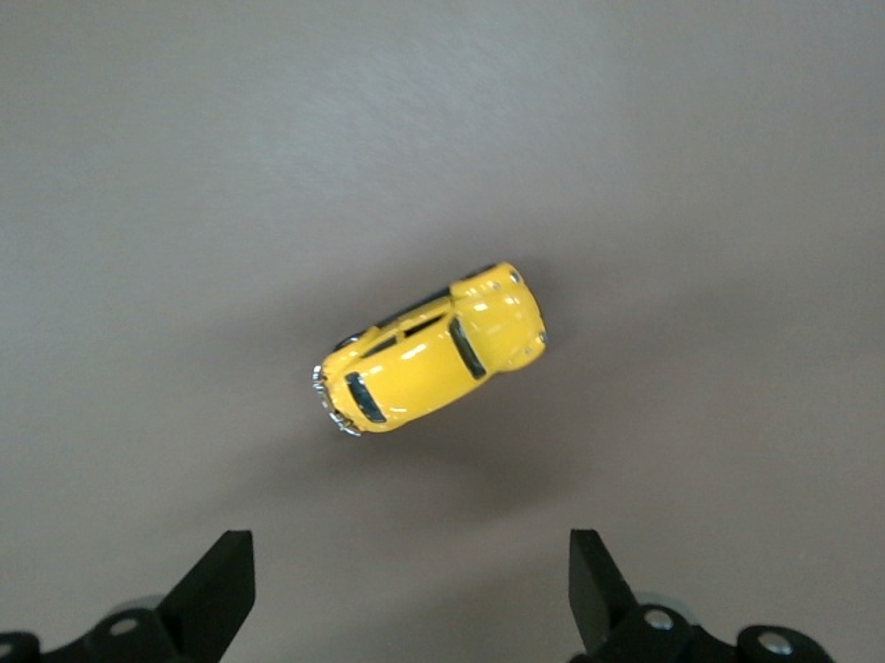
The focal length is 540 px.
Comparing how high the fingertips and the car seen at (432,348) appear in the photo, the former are lower.
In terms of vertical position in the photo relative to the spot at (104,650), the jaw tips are further up.
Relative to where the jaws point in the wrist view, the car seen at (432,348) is 2.0 inches up.
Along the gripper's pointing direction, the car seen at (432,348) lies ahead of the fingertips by 2.7 inches.
